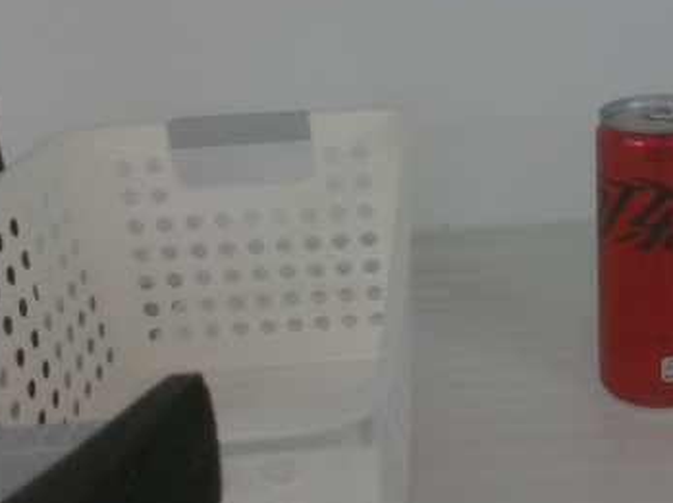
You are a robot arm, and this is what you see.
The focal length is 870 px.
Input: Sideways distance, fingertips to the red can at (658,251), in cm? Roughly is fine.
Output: Close to 8 centimetres right.
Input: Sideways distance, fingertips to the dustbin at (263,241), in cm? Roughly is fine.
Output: Close to 11 centimetres left.
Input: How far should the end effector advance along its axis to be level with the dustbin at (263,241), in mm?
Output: Approximately 327 millimetres.
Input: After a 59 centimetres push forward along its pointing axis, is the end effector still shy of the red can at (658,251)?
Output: no
